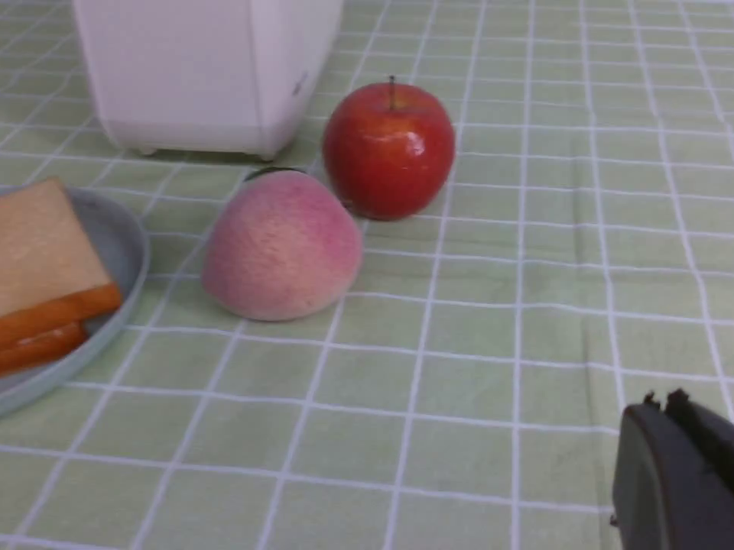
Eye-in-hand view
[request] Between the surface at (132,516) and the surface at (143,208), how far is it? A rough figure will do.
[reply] That's roughly 23 cm.
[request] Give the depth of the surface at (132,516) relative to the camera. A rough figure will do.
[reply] It's roughly 28 cm from the lens.
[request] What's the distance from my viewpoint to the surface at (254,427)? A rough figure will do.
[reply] Approximately 31 cm.
